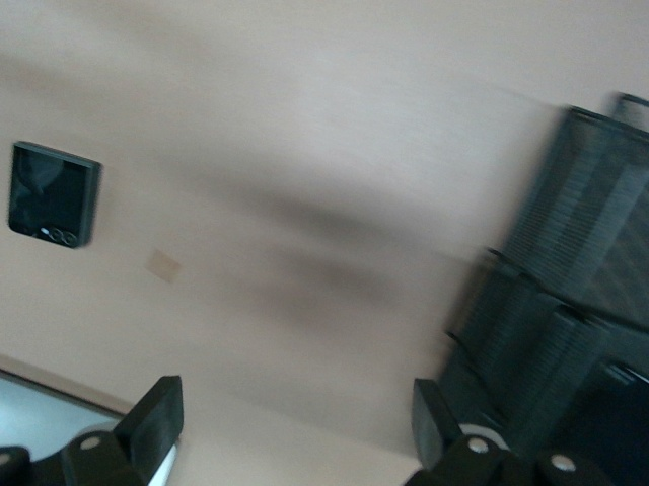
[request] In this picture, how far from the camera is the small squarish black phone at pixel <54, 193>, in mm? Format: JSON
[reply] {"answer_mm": 356}
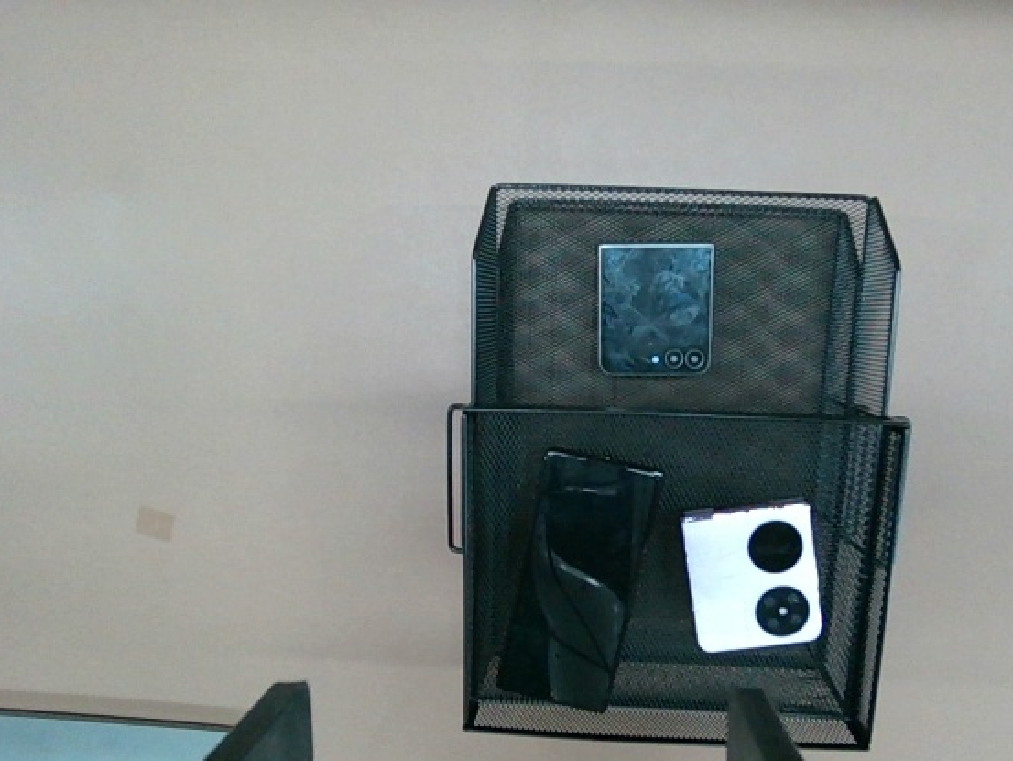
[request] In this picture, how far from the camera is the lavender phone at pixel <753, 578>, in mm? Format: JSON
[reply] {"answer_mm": 416}
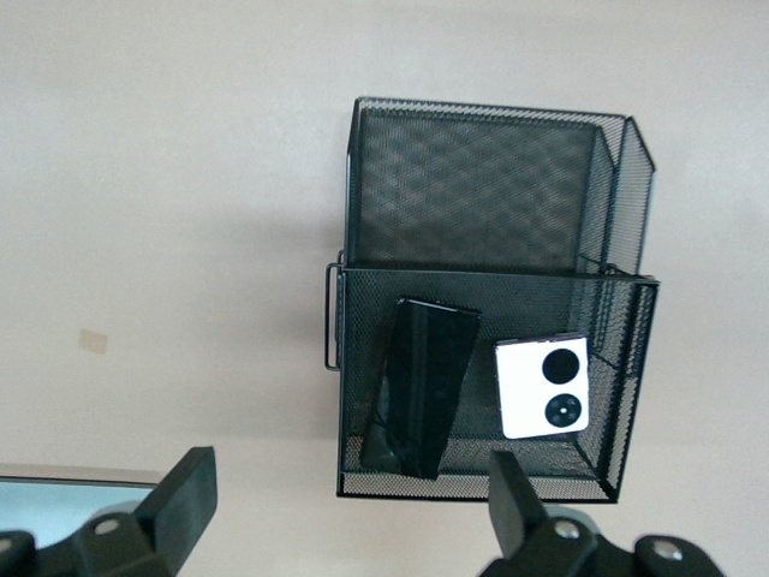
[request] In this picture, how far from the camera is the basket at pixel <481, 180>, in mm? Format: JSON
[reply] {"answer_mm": 485}
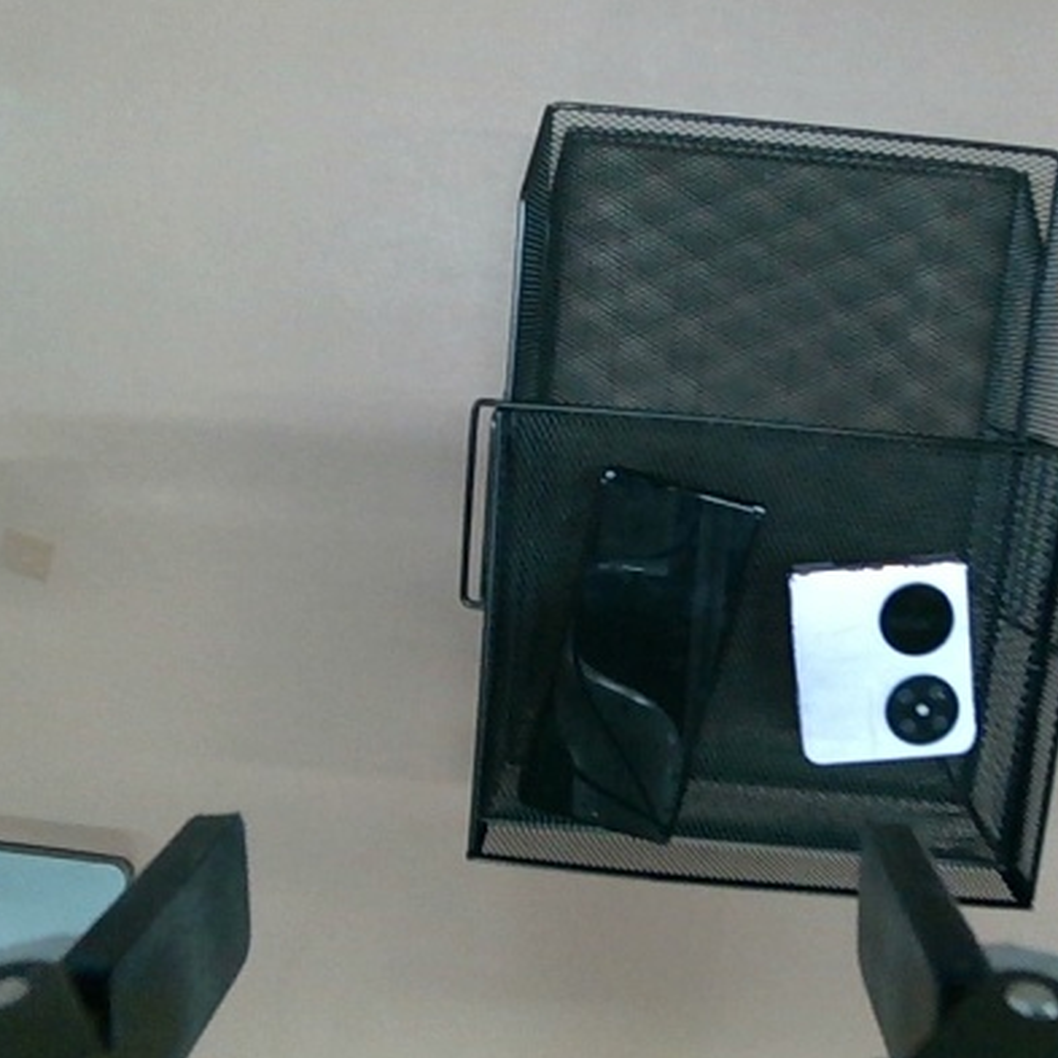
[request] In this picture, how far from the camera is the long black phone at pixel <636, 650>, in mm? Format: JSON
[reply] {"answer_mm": 448}
